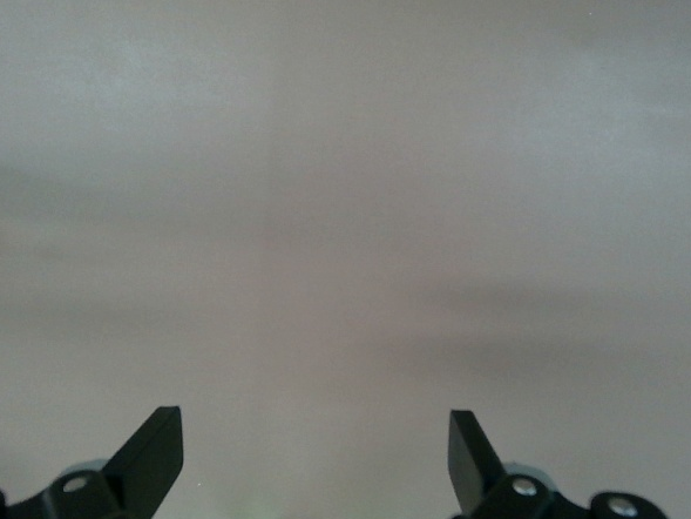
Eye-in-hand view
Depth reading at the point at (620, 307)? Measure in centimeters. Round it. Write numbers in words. Fifty-eight centimetres
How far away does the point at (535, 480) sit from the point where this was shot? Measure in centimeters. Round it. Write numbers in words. Eleven centimetres
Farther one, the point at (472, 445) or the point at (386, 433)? The point at (386, 433)
